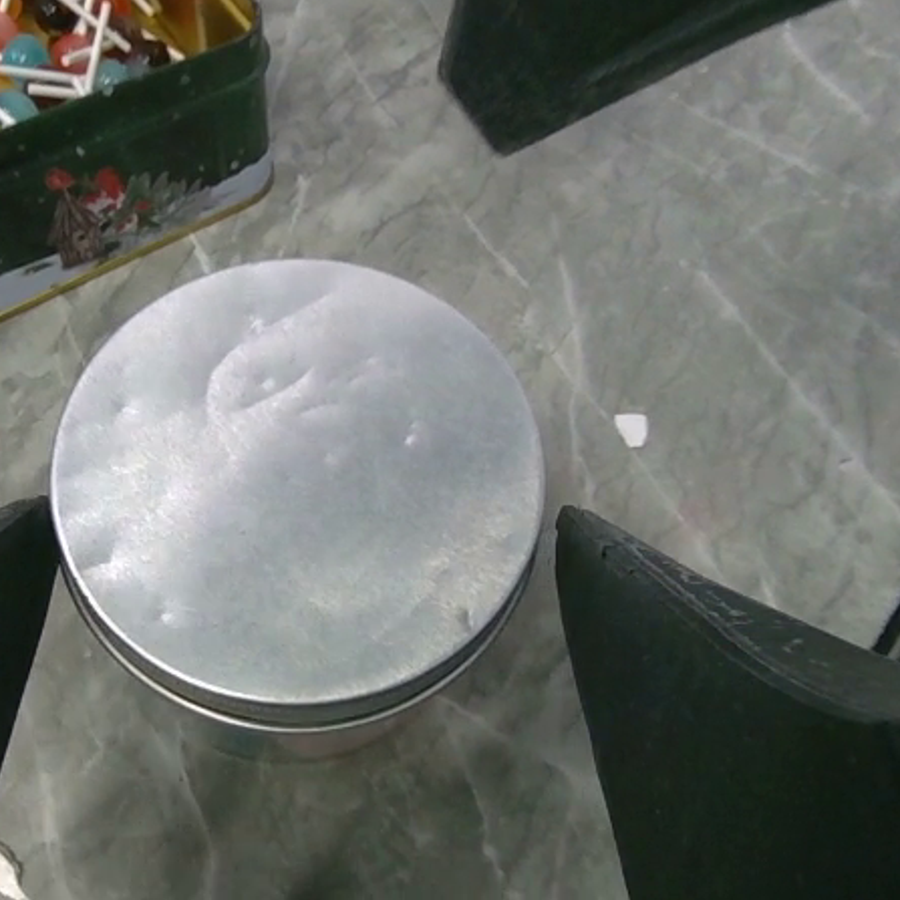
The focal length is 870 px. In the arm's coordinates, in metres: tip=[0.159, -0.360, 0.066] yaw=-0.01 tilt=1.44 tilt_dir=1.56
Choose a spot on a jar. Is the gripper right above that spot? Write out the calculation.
Jar: pixel (296, 480)
Spot straight below the gripper: (302, 526)
Gap right in the picture: about -0.001 m
Gap up in the picture: about 0.004 m
Picture right, in the arm's axes = (cos(yaw), sin(yaw)) = (cos(-0.01), sin(-0.01)) = (1.000, -0.010)
Picture up, in the arm's axes = (-sin(yaw), cos(yaw)) = (0.010, 1.000)
Move = gap right * picture right + gap up * picture up = -0.001 * (1.000, -0.010) + 0.004 * (0.010, 1.000) = (-0.001, 0.004) m
Target = tip + move = (0.159, -0.360) + (-0.001, 0.004) = (0.158, -0.356) m
Distance to move = sqrt((-0.001)^2 + 0.004^2) = 0.004 m
Lined up (within 0.02 m)? 0.004 < 0.02, so yes
